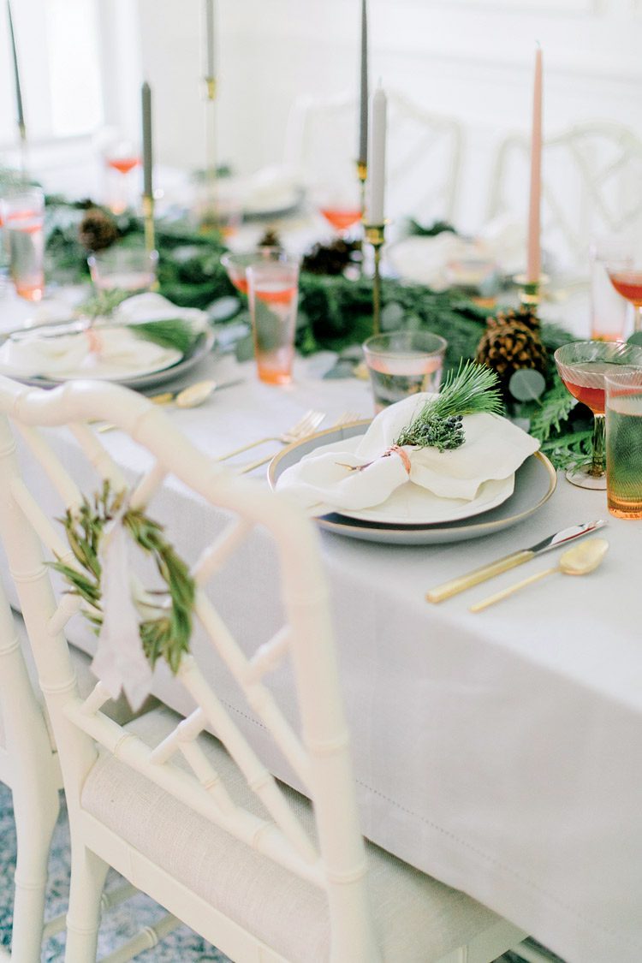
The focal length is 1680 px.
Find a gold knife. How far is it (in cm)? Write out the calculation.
Location: (508, 562)
Opposite edges: (425, 599), (603, 520)
Apparent span = sqrt((603 - 425)**2 + (599 - 520)**2) = 195 px
Physical span ~ 17.2 cm
Depth = focal length * physical span / apparent span = 1680 * 17.2 / 195 = 148.2 cm
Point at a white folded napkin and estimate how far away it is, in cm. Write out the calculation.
Location: (408, 461)
Opposite edges: (277, 484), (537, 442)
Apparent span = sqrt((537 - 277)**2 + (484 - 442)**2) = 263 px
Physical span ~ 24.6 cm
Depth = focal length * physical span / apparent span = 1680 * 24.6 / 263 = 157.1 cm
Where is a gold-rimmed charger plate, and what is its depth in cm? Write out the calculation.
Location: (435, 533)
Opposite edges: (270, 484), (539, 508)
Apparent span = sqrt((539 - 270)**2 + (508 - 484)**2) = 270 px
Physical span ~ 24.9 cm
Depth = focal length * physical span / apparent span = 1680 * 24.9 / 270 = 154.9 cm
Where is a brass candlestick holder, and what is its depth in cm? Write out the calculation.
Location: (211, 154)
Opposite edges: (209, 225), (211, 77)
Apparent span = sqrt((211 - 209)**2 + (225 - 77)**2) = 148 px
Physical span ~ 23.8 cm
Depth = focal length * physical span / apparent span = 1680 * 23.8 / 148 = 270.2 cm
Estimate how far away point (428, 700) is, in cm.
146.6
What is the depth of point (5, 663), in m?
1.62
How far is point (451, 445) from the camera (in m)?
1.58
